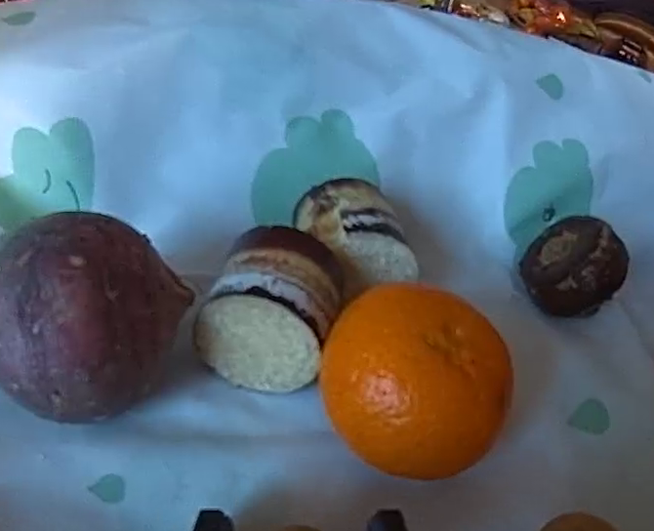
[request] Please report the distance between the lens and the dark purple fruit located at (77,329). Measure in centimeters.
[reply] 11.5 cm
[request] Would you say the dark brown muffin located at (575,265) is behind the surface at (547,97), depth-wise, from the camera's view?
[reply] No
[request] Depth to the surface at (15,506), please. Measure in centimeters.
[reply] 11.4 cm
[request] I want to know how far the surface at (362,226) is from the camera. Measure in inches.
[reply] 6.6 in
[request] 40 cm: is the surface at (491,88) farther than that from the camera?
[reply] No
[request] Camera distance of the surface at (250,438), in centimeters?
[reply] 14.3 cm
